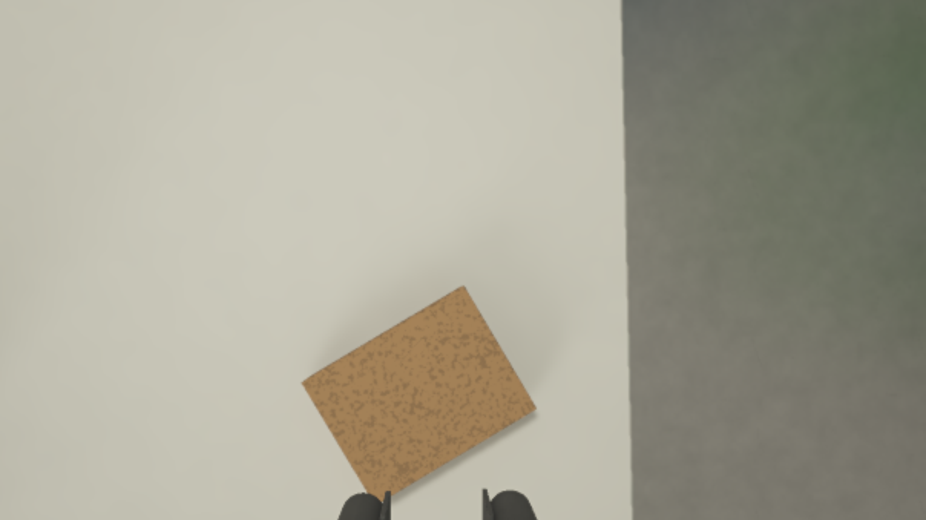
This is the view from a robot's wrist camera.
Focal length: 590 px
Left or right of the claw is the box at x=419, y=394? left
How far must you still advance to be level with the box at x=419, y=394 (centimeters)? about 29.9 centimeters
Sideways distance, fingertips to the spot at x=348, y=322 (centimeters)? left 7.2 centimeters
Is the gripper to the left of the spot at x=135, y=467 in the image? no
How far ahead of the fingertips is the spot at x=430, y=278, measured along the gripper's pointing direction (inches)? about 13.3 inches
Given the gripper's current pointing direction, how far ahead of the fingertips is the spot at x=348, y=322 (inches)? about 13.2 inches
